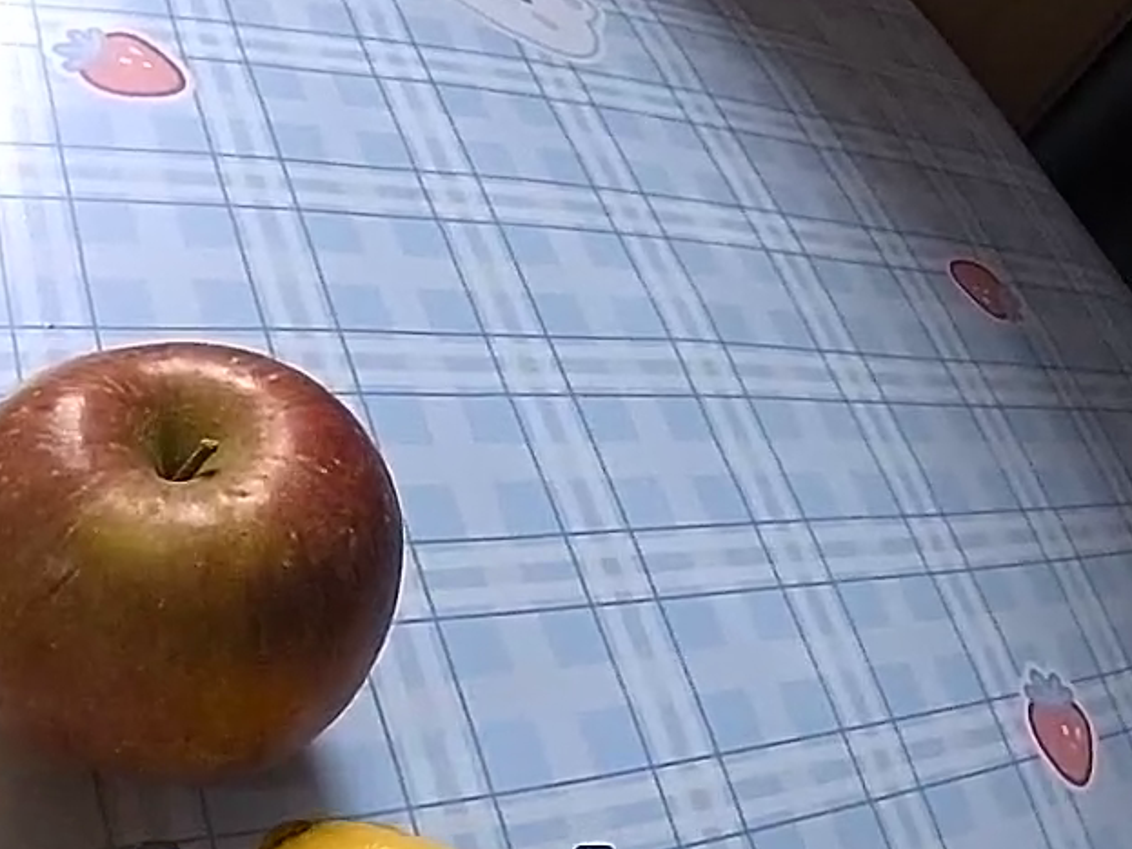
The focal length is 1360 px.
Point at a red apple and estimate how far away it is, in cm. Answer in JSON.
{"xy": [171, 533], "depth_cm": 16.5}
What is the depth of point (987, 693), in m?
0.303
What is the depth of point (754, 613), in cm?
28.2
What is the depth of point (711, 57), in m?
0.425
